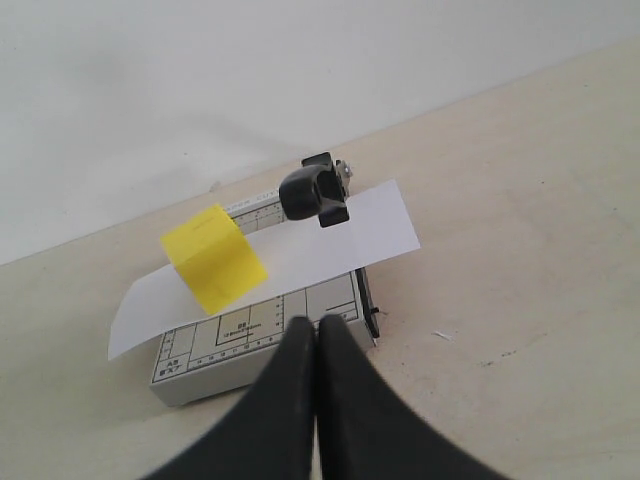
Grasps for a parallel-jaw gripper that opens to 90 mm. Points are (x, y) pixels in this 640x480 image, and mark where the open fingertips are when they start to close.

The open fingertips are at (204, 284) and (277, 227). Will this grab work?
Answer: No

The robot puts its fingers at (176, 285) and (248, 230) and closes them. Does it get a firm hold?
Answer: Yes

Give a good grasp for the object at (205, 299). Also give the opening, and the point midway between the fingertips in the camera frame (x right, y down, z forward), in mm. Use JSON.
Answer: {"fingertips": [[173, 284], [253, 232]], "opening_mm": 83, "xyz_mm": [-92, 34, 436]}

